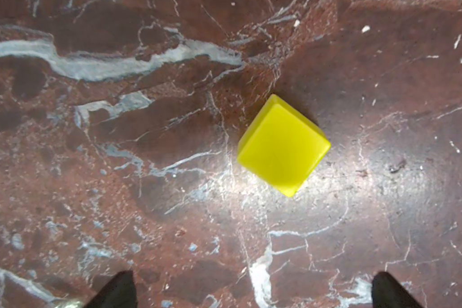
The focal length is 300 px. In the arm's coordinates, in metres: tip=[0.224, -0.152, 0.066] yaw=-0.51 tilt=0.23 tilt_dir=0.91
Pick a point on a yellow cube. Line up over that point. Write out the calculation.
Yellow cube: pixel (284, 145)
Going straight down, the gripper lands at: (249, 196)
Offset right in the picture ≈ 0.014 m
Offset up in the picture ≈ 0.032 m
Picture right, in the arm's axes = (cos(yaw), sin(yaw)) = (cos(-0.51), sin(-0.51)) = (0.873, -0.488)
Picture up, in the arm's axes = (-sin(yaw), cos(yaw)) = (0.488, 0.873)
Move = offset right * picture right + offset up * picture up = 0.014 * (0.873, -0.488) + 0.032 * (0.488, 0.873) = (0.028, 0.021) m
New position = tip + move = (0.224, -0.152) + (0.028, 0.021) = (0.252, -0.131) m
Distance to move = sqrt(0.028^2 + 0.021^2) = 0.035 m
Already lined up (within 0.02 m)? 0.035 >= 0.02, so no
